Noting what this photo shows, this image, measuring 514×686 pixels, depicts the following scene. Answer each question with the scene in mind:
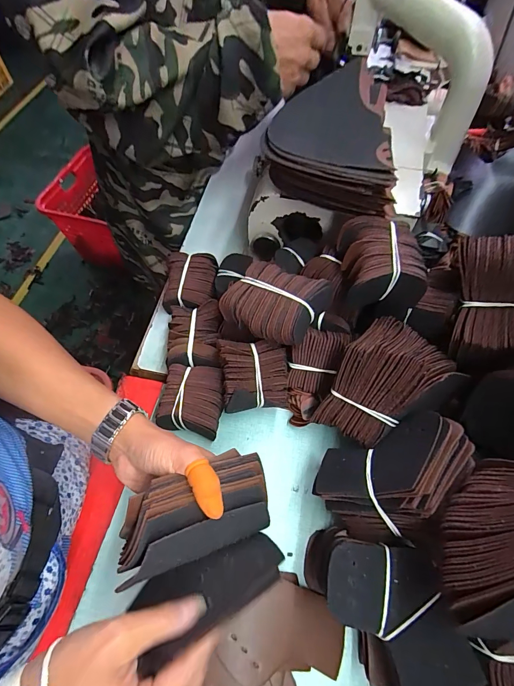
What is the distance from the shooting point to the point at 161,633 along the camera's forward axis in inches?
8.04

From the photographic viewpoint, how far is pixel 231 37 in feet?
1.528

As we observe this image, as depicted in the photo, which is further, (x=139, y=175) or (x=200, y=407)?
(x=139, y=175)

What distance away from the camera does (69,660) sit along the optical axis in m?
0.182

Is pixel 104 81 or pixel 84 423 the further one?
pixel 104 81

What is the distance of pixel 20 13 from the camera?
422 mm

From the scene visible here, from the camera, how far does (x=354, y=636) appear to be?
0.321 metres

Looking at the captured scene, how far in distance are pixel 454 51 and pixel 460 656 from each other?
65.6 cm

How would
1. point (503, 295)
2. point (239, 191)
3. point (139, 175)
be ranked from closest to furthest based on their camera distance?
point (503, 295) < point (139, 175) < point (239, 191)

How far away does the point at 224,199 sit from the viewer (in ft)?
2.454

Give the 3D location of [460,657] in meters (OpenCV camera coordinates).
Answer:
(0.165, 0.255, 0.249)

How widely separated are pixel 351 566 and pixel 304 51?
0.595 m

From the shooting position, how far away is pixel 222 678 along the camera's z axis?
285 mm

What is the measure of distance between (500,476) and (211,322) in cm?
36.5

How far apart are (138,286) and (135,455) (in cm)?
134.9

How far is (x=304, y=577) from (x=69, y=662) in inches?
9.74

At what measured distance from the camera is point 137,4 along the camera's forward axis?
1.363 ft

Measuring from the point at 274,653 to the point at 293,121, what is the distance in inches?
24.33

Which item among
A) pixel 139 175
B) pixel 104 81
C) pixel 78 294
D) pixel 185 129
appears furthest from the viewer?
pixel 78 294

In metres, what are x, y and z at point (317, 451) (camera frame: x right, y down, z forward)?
(0.076, 0.142, 0.424)

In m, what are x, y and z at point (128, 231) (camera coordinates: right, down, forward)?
(-0.300, -0.249, 0.830)

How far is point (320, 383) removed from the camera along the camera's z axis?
1.422 feet

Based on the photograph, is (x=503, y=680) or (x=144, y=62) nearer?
(x=503, y=680)
